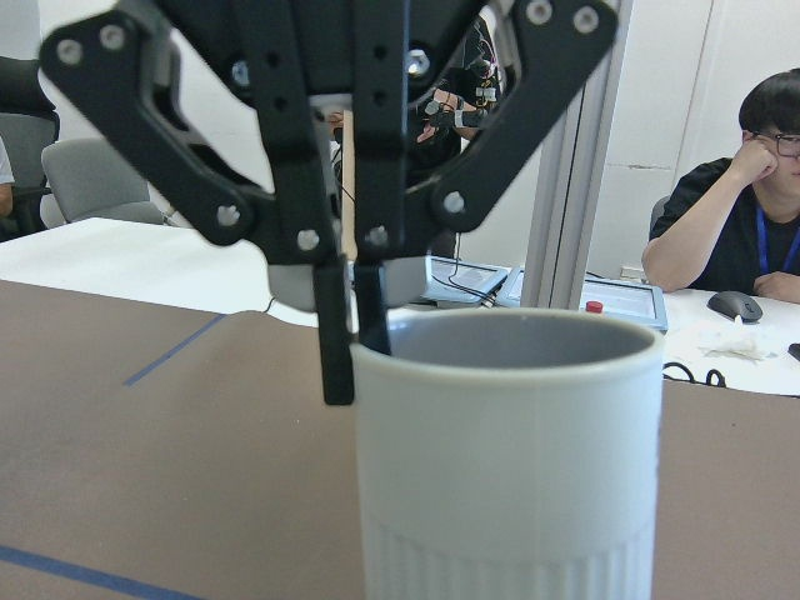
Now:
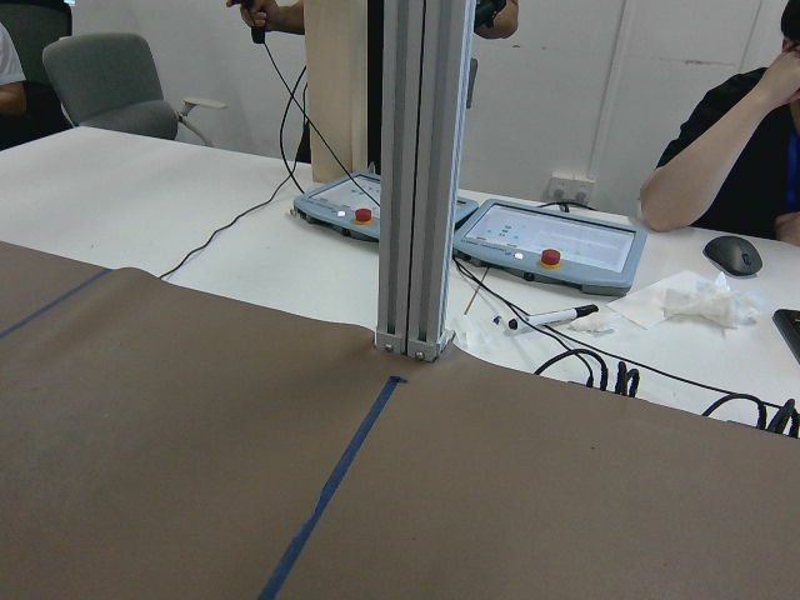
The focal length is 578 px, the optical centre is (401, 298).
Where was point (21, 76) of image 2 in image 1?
[11, 178]
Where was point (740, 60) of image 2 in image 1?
[675, 164]
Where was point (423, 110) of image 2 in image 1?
[581, 144]
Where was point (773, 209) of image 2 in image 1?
[751, 272]
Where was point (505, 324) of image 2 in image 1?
hidden
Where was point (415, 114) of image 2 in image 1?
[574, 147]
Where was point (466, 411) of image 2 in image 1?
hidden
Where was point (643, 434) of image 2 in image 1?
[765, 414]
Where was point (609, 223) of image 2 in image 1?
[626, 283]
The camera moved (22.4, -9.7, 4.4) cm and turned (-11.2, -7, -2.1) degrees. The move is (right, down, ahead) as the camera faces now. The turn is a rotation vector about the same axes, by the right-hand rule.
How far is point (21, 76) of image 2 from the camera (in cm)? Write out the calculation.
In image 1: (11, 178)
Lens distortion: small
Without the rotation = (11, 178) rotated by (11.2, 7, 2.1) degrees = (93, 54)
Shift in x = 93 - 21 = 72 px
Pixels from centre = 93 - 401 = -308 px
Depth = (focal length × move right - pixels from centre × move ahead) / shift = (578 × 22.4 - (-308) × 4.4) / 72 = (12947.2 - (-1355.2)) / 72 = 14302.4 / 72 = 198.6 cm
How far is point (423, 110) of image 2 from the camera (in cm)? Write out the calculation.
In image 1: (581, 144)
Lens distortion: small
Without the rotation = (581, 144) rotated by (11.2, 7, 2.1) degrees = (688, 12)
Shift in x = 688 - 423 = 265 px
Pixels from centre = 688 - 401 = 287 px
Depth = (focal length × move right - pixels from centre × move ahead) / shift = (578 × 22.4 - 287 × 4.4) / 265 = (12947.2 - 1262.8) / 265 = 11684.4 / 265 = 44.1 cm
